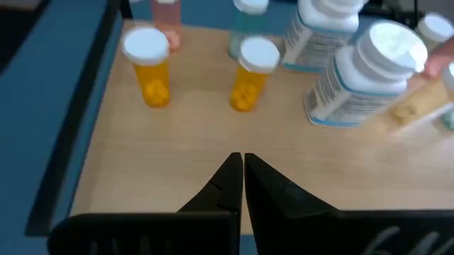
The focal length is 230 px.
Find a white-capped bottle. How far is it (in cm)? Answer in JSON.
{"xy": [362, 83], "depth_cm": 14.8}
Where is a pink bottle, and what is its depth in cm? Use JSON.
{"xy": [169, 18], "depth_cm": 20.2}
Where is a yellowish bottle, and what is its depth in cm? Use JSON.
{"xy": [145, 43], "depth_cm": 14.4}
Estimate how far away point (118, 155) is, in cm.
16.9
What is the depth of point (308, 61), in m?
0.214
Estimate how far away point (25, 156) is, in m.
0.296
